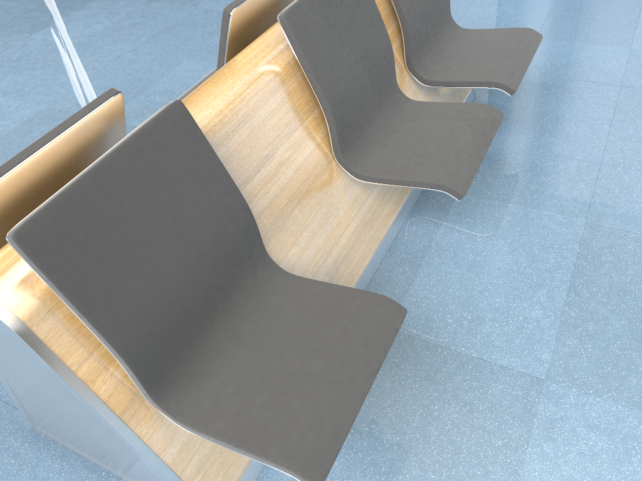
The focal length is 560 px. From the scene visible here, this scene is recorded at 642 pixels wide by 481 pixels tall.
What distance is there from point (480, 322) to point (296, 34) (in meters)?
1.07

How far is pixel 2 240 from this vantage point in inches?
48.3

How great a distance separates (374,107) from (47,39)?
3.15 m

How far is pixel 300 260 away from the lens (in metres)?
1.69

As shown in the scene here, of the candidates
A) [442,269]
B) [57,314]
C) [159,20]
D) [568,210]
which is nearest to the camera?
[57,314]

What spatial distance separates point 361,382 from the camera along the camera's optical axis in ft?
4.11

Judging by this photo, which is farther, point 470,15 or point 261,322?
point 470,15

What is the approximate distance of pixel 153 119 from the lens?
1.21 m

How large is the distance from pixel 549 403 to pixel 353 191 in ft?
2.95

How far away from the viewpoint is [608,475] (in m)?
1.42

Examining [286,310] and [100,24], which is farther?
[100,24]

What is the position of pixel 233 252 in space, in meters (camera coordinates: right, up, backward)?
(-0.22, -0.03, -1.39)

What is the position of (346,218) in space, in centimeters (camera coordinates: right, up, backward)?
(9, 7, -189)

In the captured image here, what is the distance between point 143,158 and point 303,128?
643 mm

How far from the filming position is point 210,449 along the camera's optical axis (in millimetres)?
1399

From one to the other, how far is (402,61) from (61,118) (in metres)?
2.01

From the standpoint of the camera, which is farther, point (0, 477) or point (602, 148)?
point (602, 148)

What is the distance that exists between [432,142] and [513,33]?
0.86 metres

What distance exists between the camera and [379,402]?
1.64m

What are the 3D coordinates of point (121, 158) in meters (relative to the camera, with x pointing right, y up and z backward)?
(-0.41, 0.17, -1.14)

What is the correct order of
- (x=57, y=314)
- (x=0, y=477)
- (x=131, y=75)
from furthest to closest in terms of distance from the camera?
1. (x=131, y=75)
2. (x=0, y=477)
3. (x=57, y=314)

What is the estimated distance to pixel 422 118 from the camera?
2.02 meters

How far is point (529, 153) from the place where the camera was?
242 cm
